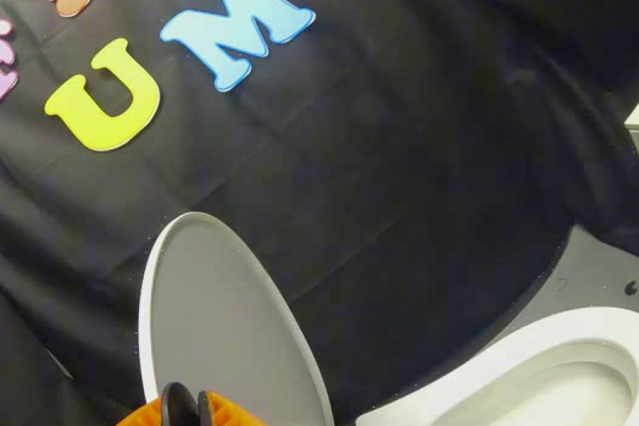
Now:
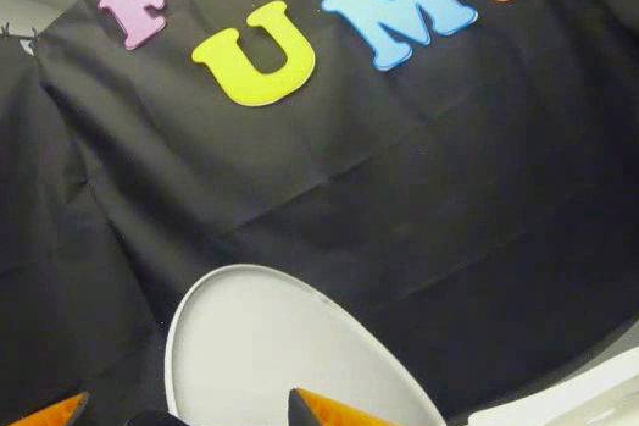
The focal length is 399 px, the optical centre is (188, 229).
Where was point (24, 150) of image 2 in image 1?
out of view
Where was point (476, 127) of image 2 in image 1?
[327, 130]
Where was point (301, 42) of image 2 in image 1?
[145, 77]
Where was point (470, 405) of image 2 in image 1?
[397, 392]
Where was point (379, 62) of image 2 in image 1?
[220, 84]
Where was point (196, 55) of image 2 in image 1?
[49, 107]
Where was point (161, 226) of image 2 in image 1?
[47, 279]
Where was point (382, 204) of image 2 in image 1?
[246, 223]
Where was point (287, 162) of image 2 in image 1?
[146, 200]
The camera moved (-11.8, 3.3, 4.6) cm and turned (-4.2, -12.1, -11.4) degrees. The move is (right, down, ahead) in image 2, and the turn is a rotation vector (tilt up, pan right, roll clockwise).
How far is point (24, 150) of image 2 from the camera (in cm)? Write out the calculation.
Same point in image 1: out of view, so can't triangulate
Depth by eye ≈ 112.0 cm
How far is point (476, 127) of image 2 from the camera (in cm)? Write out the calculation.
Same point in image 1: (327, 130)
Lens distortion: too large to triangulate
Depth by eye ≈ 77.6 cm
